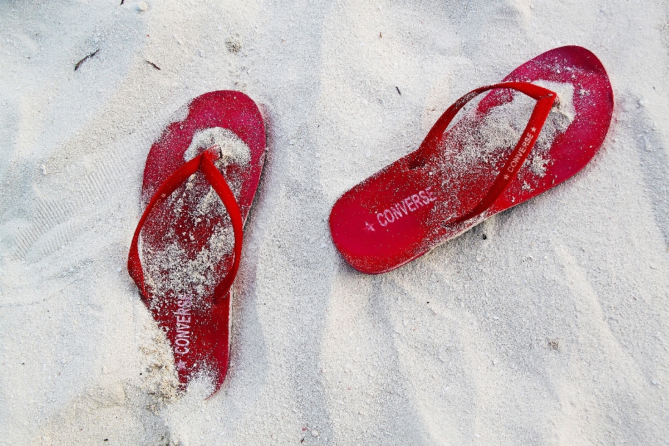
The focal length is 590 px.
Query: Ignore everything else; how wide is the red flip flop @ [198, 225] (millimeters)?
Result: About 88 mm.
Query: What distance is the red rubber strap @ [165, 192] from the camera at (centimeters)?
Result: It's 46.5 cm away.
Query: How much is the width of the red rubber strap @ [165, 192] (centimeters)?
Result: I'd estimate 7.7 cm.
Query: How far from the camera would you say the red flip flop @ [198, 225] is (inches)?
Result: That's 20.1 in.
